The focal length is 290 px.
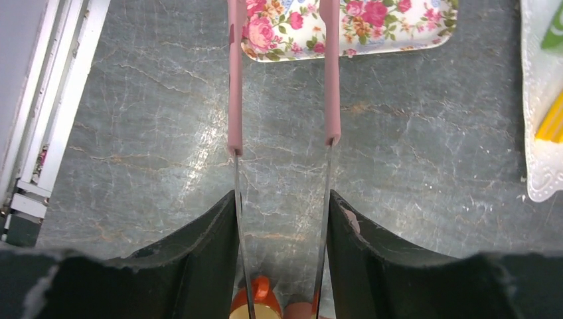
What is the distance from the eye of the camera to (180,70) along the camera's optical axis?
292 millimetres

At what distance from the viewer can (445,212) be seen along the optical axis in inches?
14.01

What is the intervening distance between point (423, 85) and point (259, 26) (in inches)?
7.26

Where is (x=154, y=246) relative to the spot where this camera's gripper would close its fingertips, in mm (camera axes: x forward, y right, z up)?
(-67, -36, -6)

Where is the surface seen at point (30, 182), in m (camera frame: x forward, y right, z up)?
(0.332, -0.299, -0.026)

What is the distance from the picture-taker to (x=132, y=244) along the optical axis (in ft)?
1.12

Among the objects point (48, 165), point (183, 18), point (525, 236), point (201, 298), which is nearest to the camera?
point (201, 298)

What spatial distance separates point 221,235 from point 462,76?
0.32 metres

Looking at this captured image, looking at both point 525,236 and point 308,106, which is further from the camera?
point 525,236

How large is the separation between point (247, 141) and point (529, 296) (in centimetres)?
29.6

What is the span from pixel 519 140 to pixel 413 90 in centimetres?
14.8

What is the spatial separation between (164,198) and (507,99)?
405 mm

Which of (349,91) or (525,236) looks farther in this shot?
(525,236)

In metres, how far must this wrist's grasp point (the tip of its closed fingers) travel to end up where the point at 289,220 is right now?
0.20

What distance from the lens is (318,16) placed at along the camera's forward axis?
281mm

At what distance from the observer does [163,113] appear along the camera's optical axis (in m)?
0.30

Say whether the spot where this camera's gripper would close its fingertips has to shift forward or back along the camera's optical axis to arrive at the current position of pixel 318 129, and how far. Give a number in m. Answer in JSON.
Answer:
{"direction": "forward", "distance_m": 0.168}

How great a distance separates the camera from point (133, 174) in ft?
1.05

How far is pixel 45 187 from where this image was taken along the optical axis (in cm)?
33.3

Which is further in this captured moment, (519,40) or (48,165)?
(48,165)

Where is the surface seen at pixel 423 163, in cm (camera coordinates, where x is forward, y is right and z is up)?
(33.6, 16.1, -0.3)

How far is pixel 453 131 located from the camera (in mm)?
327

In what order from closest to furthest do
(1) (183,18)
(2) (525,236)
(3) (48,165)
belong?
1. (1) (183,18)
2. (3) (48,165)
3. (2) (525,236)

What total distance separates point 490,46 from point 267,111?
9.77 inches

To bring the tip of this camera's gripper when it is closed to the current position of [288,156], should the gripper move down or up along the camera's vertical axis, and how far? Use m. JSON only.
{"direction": "up", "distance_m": 0.023}

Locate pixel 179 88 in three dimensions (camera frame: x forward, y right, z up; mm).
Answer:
(296, -110, 75)

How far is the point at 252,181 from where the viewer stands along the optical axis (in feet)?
1.08
